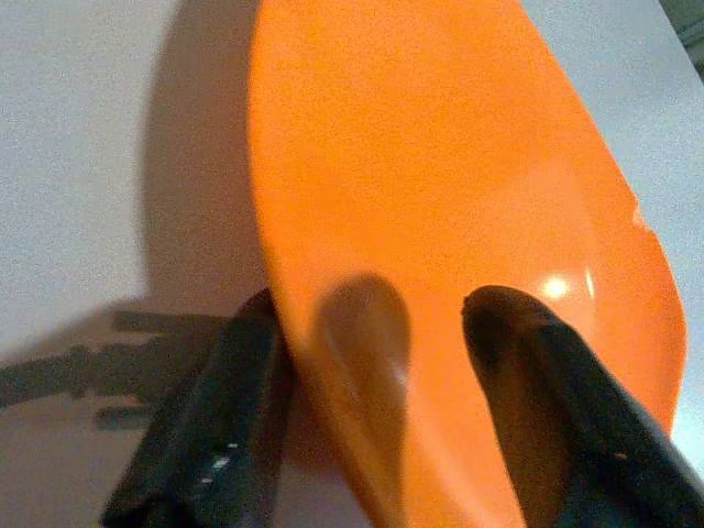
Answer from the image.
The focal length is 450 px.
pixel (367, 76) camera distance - 5.1 inches
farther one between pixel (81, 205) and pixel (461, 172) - pixel (461, 172)
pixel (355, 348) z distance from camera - 3.7 inches
